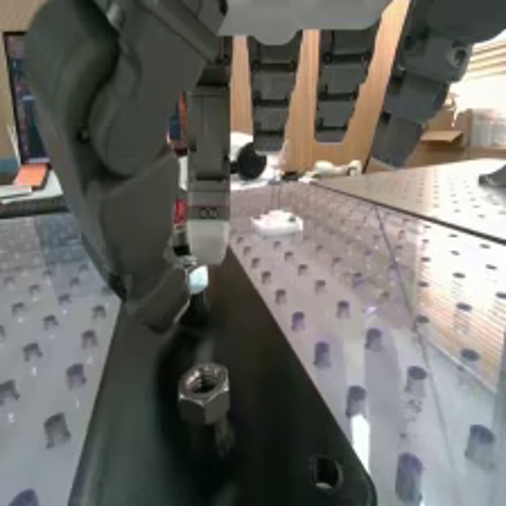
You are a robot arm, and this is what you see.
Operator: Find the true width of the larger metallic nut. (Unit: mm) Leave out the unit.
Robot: 12
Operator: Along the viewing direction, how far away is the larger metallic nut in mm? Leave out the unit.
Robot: 75
